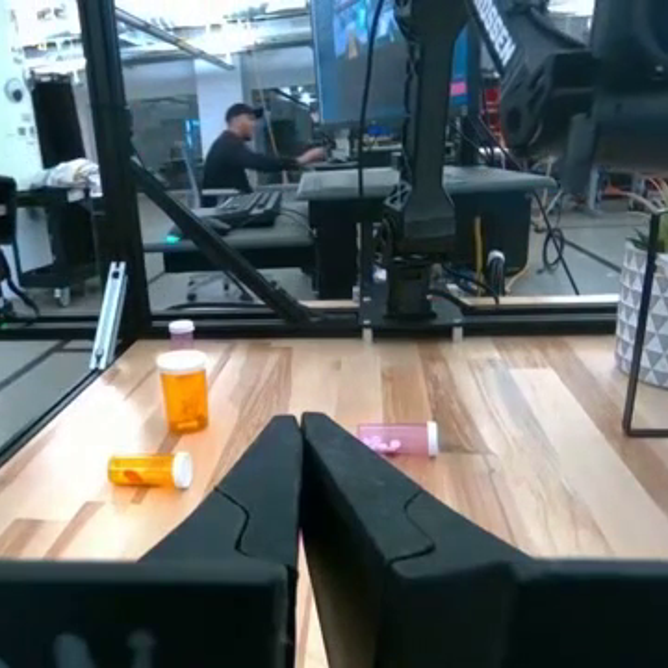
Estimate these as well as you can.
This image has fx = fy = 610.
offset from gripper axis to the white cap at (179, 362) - Left: 7.2 centimetres, down: 16.3 centimetres
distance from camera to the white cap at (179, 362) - 55.3 centimetres
